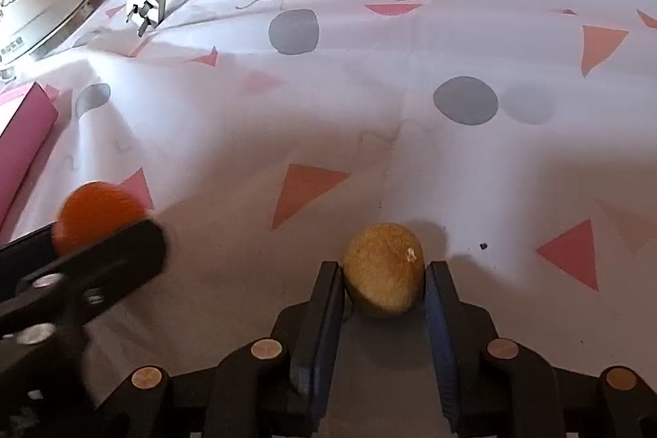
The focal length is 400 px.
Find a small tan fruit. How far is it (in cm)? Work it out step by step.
Location: (383, 269)
Edges: (370, 226), (400, 315)
Span in pixels = √((400 − 370)² + (315 − 226)²) = 94 px
Actual span ≈ 2.8 cm
Depth = focal length × actual span / span in pixels = 400 × 2.8 / 94 = 11.9 cm
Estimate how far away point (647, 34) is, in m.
0.17
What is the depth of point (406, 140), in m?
0.17
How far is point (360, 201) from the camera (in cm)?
14.8
